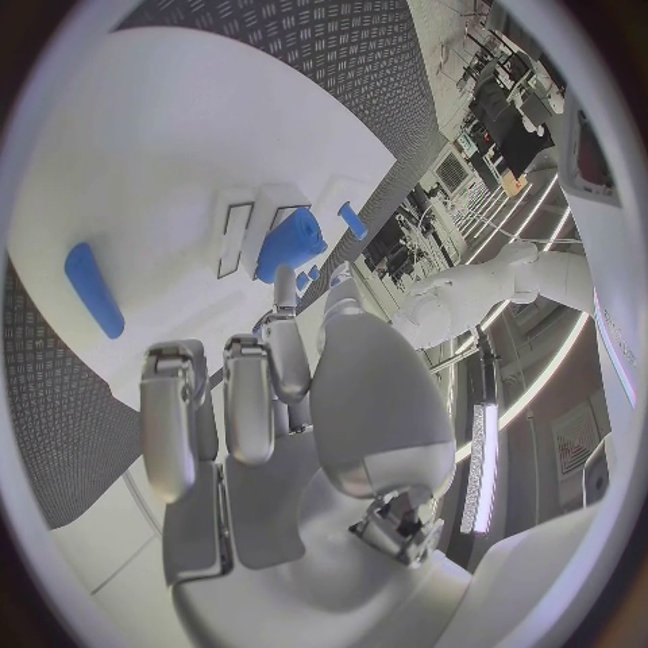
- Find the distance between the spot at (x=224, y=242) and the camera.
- 4.2 in
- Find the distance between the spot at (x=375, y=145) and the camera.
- 6.6 in
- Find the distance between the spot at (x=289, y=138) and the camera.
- 3.7 in
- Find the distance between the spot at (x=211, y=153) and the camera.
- 2.6 in
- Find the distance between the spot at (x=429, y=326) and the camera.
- 11.4 in
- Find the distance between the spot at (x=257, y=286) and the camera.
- 8.6 in
